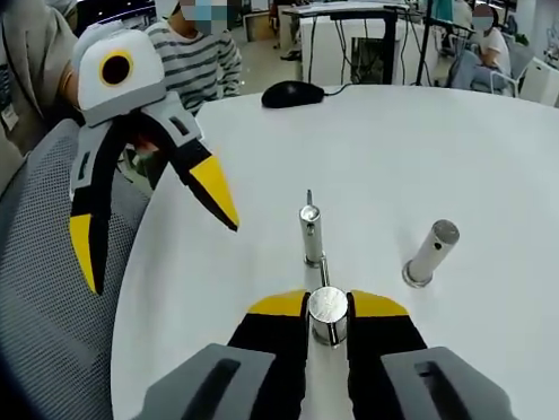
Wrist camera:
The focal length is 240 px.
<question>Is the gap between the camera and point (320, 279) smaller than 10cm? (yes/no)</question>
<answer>No</answer>
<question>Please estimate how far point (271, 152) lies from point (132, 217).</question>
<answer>201mm</answer>
